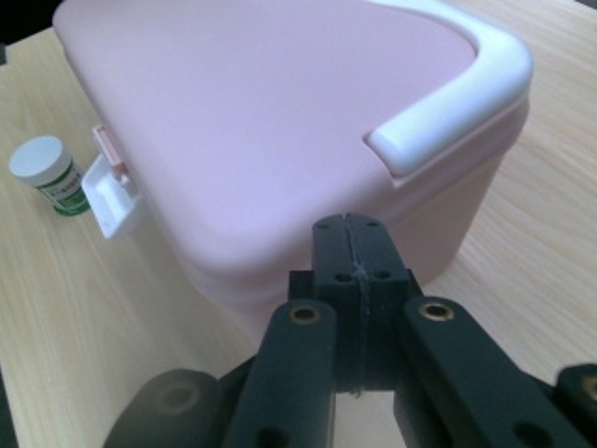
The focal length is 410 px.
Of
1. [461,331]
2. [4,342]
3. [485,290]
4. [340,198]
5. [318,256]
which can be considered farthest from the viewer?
[4,342]

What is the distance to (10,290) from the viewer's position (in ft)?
1.015

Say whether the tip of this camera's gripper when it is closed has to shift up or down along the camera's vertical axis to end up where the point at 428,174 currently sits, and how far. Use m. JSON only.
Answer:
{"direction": "up", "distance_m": 0.024}

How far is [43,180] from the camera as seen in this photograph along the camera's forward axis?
301mm

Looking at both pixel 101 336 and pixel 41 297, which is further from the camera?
pixel 41 297

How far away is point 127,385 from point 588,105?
409mm

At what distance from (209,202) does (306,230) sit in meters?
0.034

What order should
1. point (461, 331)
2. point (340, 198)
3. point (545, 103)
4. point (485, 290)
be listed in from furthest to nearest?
point (545, 103) > point (485, 290) > point (340, 198) > point (461, 331)

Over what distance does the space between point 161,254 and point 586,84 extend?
15.03 inches

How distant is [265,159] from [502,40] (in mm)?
102

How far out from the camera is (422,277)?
250 millimetres

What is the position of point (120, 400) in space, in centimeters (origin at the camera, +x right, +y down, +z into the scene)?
(-11.0, 10.9, 25.3)

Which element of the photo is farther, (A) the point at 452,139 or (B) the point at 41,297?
(B) the point at 41,297

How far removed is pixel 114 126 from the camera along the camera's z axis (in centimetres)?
16.7

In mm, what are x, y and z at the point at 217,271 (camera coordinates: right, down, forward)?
(-26, 15, 131)

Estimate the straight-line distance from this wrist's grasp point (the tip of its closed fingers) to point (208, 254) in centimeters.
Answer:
4.4

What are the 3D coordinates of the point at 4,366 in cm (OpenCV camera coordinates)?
(-19.8, 9.6, 27.6)

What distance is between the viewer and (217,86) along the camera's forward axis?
0.545 feet

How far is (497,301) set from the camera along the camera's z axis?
257 millimetres

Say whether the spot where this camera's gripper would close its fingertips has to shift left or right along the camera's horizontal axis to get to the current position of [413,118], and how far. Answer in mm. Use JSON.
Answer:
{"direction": "right", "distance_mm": 28}

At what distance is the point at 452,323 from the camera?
6.7cm

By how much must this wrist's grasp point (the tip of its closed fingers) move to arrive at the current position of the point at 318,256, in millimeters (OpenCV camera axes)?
(-8, 1, -24)

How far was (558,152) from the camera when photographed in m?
0.309

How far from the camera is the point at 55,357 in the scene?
27.5 centimetres

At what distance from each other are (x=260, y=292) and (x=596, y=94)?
0.361 meters

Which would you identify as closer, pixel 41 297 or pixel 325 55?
pixel 325 55
